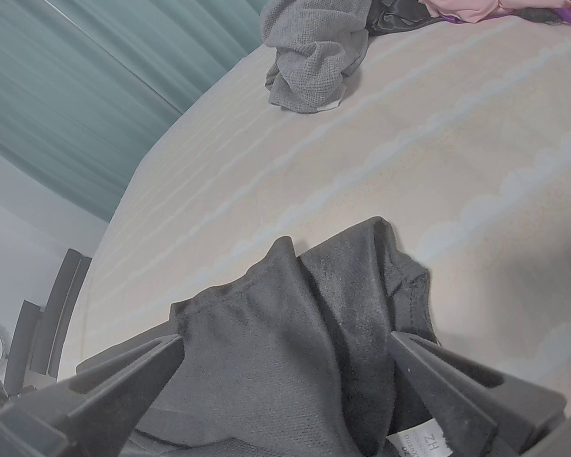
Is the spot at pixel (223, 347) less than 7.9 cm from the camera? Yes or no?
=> No
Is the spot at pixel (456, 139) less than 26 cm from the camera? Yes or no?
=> Yes
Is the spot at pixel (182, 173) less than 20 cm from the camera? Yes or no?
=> No
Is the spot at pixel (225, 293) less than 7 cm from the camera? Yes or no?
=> No
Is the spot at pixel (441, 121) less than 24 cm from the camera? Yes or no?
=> Yes
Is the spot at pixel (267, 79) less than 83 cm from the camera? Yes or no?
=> Yes
